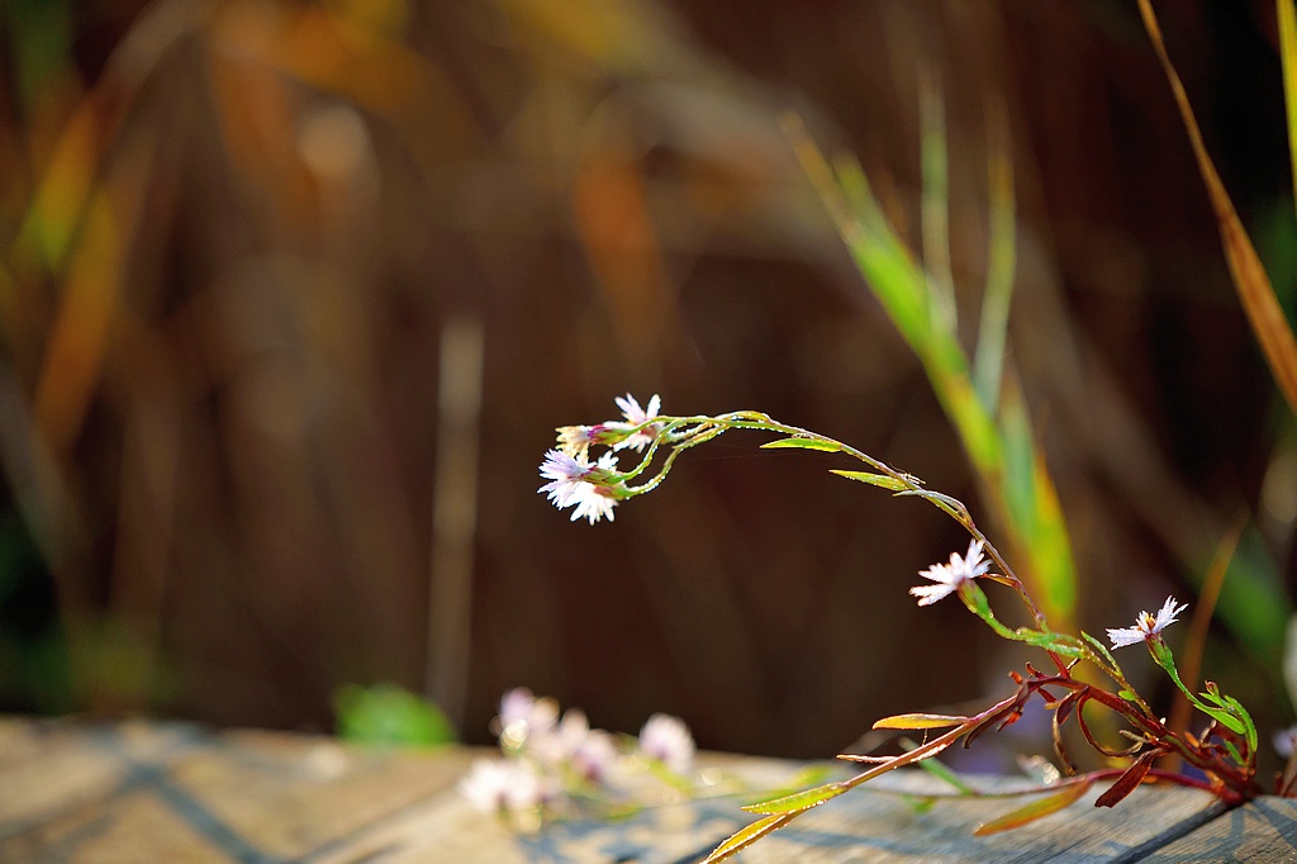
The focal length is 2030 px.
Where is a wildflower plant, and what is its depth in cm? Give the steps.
Position in the image: (579, 765)
Opposite edges: (473, 765), (721, 784)
Size in the image = √((721 − 473)² + (784 − 765)²) = 249 px
True size ≈ 5.8 cm
Depth = focal length × true size ÷ size in the image = 2030 × 5.8 ÷ 249 = 47.3 cm
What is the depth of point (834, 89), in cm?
70.4
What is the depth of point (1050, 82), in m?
0.62
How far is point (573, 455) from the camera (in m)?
0.35
